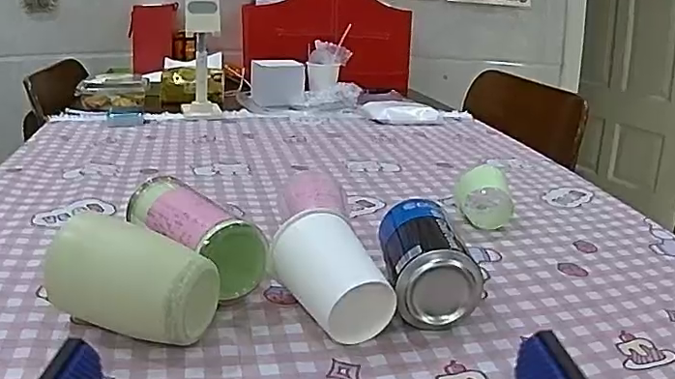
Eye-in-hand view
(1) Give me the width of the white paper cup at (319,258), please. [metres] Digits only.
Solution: 0.059
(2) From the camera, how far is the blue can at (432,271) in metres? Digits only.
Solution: 0.405
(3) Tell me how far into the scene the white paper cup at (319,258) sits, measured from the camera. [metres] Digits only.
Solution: 0.417
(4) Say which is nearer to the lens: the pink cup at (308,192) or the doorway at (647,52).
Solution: pink cup
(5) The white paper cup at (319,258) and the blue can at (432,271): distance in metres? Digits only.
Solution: 0.080
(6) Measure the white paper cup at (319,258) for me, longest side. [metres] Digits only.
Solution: 0.108
